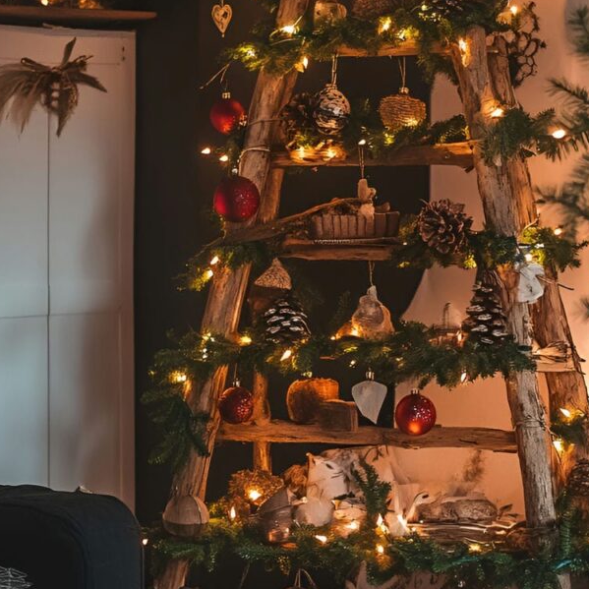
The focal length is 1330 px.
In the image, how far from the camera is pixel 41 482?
413 cm

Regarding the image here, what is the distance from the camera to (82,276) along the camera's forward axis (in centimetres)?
420

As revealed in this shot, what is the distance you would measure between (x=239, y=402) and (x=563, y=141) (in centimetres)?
190

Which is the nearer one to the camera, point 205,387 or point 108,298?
point 205,387

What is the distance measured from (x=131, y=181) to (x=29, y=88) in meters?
0.44

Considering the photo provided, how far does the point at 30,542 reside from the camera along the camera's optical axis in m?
2.85

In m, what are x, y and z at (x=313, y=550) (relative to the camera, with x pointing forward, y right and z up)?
(3.30, 0.05, -0.63)

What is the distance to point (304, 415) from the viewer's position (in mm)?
3507

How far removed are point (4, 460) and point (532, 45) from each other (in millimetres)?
1982

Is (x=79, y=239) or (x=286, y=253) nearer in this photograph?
(x=286, y=253)

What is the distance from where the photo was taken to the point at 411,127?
3.35 metres

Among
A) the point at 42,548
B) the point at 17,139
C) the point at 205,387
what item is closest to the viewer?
the point at 42,548

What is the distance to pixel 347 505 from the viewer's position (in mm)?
3558

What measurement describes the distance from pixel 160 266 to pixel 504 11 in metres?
1.38

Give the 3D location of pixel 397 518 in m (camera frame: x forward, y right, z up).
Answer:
(3.40, 0.26, -0.57)

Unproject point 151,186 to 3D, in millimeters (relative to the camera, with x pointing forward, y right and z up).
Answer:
(4212, -450, 342)

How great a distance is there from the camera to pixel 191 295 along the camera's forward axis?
162 inches

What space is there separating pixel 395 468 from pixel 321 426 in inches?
17.4

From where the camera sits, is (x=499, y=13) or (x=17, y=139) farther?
(x=17, y=139)

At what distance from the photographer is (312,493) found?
3.56 meters

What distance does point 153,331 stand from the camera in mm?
4237

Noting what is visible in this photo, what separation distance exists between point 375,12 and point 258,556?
1.39 meters

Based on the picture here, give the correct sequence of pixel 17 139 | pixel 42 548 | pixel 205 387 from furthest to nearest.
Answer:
pixel 17 139
pixel 205 387
pixel 42 548
